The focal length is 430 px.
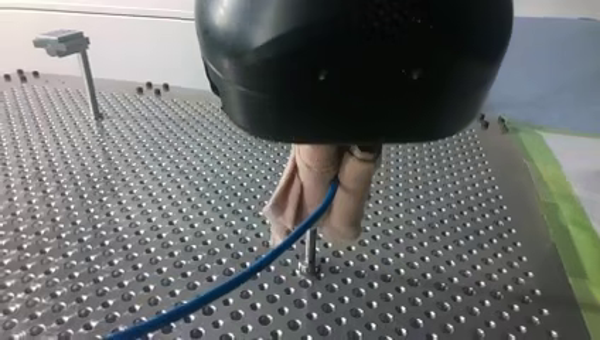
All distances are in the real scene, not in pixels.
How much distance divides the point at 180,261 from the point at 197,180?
0.133 metres

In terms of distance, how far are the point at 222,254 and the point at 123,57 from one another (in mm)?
980

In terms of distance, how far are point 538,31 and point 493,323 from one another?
0.848m

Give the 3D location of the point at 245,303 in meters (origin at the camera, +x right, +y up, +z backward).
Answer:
(-0.042, -0.085, -0.303)

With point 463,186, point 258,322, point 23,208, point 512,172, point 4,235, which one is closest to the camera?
point 258,322

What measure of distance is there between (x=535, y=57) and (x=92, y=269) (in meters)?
0.856

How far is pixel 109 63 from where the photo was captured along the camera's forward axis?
115.7cm

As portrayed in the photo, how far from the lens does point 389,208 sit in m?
0.424

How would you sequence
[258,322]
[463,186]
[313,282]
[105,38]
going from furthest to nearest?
[105,38]
[463,186]
[313,282]
[258,322]

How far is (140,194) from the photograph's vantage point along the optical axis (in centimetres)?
42.4

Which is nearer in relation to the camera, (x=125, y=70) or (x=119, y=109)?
(x=119, y=109)

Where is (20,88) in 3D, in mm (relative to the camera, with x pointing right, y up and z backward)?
(-454, 151, -688)

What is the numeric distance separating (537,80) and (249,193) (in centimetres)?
61.6

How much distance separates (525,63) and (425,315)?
0.700 m

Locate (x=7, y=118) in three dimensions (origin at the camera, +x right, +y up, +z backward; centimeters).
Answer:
(-40.0, 8.8, -57.9)

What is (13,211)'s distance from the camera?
0.389 m

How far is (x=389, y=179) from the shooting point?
47.5 centimetres

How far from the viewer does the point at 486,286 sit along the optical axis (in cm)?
33.0

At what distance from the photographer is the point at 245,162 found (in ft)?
1.655

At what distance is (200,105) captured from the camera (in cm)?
64.9

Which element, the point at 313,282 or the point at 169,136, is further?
the point at 169,136

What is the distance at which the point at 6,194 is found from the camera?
41.4cm

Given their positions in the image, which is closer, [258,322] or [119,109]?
[258,322]
